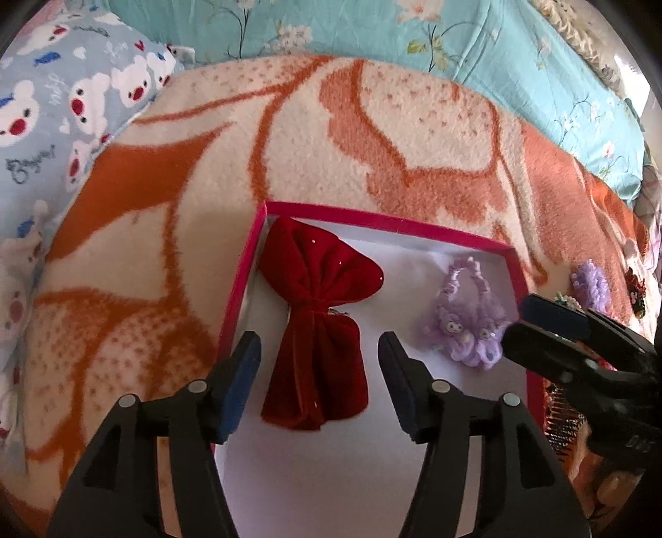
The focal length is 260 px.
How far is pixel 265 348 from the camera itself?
14.2cm

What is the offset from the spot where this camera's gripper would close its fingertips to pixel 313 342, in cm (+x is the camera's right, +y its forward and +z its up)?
(-0.3, -0.4, -0.2)

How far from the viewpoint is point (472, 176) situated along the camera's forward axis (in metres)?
0.236

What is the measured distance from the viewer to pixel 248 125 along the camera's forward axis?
220 millimetres

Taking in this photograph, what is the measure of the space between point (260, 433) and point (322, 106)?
29.6 cm

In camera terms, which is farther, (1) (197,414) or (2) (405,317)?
(2) (405,317)

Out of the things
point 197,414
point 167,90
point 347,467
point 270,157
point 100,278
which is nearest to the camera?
point 197,414

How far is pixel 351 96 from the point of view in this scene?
9.63 inches

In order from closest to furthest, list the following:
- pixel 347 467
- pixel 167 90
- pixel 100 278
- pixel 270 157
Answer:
1. pixel 347 467
2. pixel 100 278
3. pixel 270 157
4. pixel 167 90

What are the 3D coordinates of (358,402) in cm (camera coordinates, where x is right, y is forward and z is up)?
(2.0, 11.6, -6.6)

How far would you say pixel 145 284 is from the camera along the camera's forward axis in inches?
6.02

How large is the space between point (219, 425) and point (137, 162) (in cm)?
26.0

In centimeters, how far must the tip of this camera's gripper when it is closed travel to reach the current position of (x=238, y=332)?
4.5

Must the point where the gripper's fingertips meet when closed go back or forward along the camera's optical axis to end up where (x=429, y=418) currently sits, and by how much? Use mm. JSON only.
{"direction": "back", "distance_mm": 66}

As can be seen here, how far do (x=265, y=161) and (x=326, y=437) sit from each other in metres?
0.215

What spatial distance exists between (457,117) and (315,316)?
308mm

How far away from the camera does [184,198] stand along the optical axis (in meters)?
0.188

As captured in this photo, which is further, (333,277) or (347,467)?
(333,277)

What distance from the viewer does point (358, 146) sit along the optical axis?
0.224m

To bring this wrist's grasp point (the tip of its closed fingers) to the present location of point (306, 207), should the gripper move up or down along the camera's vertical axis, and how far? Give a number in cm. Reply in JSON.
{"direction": "up", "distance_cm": 7.7}

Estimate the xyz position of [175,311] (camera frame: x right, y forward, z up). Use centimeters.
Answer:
(-9.4, 14.8, -2.6)

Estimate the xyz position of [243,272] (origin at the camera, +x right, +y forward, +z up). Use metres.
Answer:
(-0.043, 0.144, -0.001)

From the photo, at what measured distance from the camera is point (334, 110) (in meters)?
0.238

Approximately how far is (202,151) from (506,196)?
0.343 meters

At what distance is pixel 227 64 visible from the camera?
0.240 m

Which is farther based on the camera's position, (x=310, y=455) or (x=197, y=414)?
(x=310, y=455)

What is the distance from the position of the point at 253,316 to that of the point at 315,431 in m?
0.076
